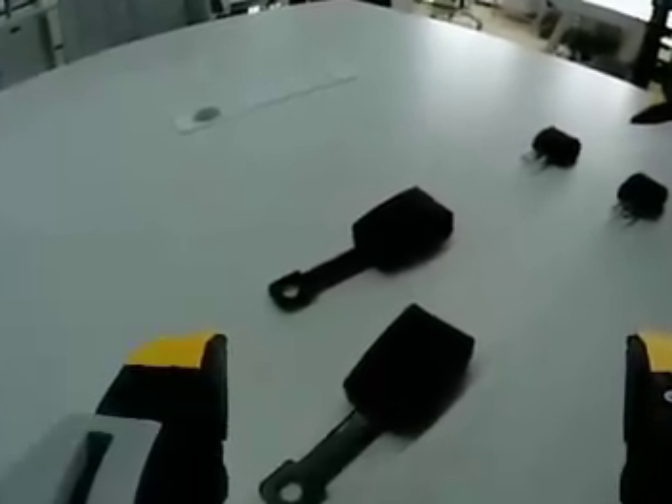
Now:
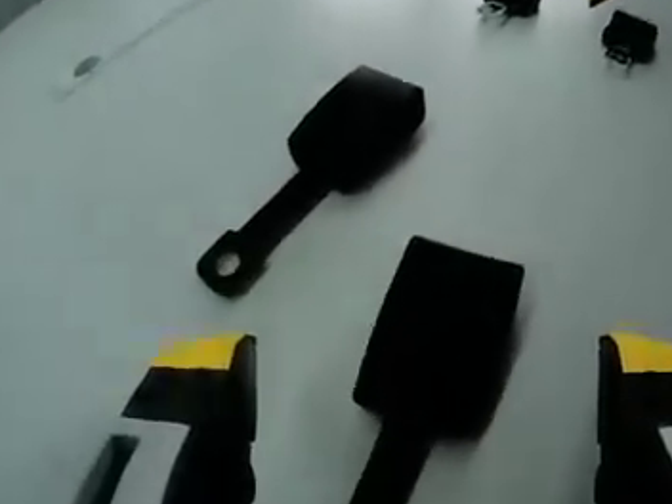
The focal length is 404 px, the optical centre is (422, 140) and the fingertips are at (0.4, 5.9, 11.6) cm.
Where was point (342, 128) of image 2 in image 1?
[391, 227]
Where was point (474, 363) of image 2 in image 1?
[421, 386]
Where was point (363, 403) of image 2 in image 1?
[346, 391]
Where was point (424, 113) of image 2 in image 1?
[452, 230]
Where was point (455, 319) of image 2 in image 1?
[418, 356]
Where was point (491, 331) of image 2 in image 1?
[438, 369]
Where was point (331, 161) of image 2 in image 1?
[377, 247]
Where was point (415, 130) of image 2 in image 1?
[443, 241]
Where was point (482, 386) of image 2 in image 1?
[421, 402]
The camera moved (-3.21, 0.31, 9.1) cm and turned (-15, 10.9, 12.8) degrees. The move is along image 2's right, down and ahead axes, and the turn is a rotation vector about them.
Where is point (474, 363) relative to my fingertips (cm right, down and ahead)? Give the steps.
Match in image 1: (421, 386)
Lens distortion: too large to triangulate
Depth by eye ≈ 12.7 cm
Right of the camera ≈ 1.8 cm
Down from the camera ≈ 7.9 cm
From the fingertips = (right, down, depth) − fingertips = (1.8, 7.9, 12.7) − (0.4, 5.9, 11.6) = (1.4, 2.0, 1.1) cm
Between the fingers? no
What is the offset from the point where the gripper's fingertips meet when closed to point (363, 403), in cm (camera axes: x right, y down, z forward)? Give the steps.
Match in image 1: (346, 391)
Lens distortion: too large to triangulate
Depth by eye ≈ 12.3 cm
Right of the camera ≈ -2.1 cm
Down from the camera ≈ 9.5 cm
From the fingertips = (right, down, depth) − fingertips = (-2.1, 9.5, 12.3) − (0.4, 5.9, 11.6) = (-2.5, 3.6, 0.7) cm
Between the fingers? no
